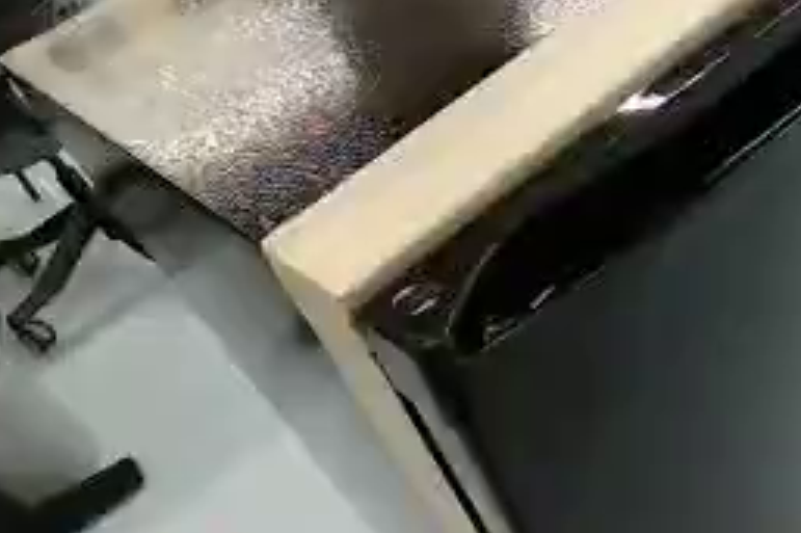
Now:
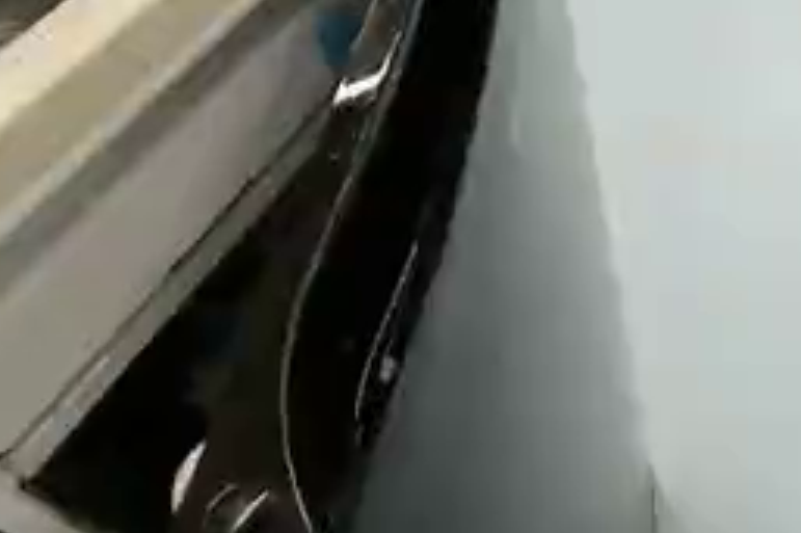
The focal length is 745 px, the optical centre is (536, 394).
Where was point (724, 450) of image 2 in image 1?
out of view
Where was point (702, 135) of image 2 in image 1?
out of view
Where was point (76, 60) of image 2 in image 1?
[699, 11]
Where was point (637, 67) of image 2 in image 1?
out of view
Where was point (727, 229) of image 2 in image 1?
out of view
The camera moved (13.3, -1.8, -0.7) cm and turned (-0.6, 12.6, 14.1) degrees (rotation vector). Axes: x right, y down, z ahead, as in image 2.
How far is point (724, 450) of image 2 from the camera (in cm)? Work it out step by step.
In image 1: out of view, so can't triangulate
Depth: about 100.9 cm
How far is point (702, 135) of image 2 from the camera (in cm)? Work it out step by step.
In image 1: out of view, so can't triangulate
Depth: about 140.8 cm
